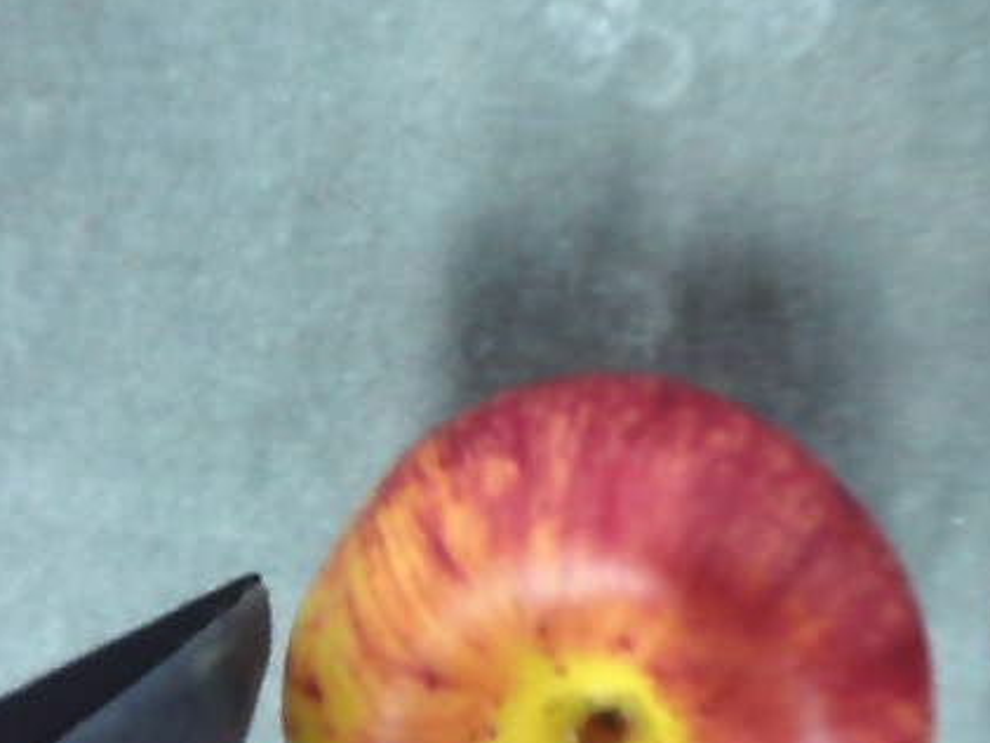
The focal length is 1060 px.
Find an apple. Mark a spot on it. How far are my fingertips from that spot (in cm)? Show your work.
Where the fingertips would meet: at (647, 603), depth ≈ 13.4 cm
Apple: at (607, 643), depth ≈ 10.9 cm
Ahead = object depth - fingertip depth = 10.9 - 13.4 = -2.5 cm
Right of the fingertips ≈ -0.4 cm
Down from the fingertips ≈ -0.1 cm
Distance = √(ahead² + right² + down²) = √((-2.5)² + (-0.4)² + (-0.1)²) = 2.5 cm
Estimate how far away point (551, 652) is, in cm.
11.0
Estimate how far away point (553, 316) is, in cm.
17.4
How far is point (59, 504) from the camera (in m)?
0.179
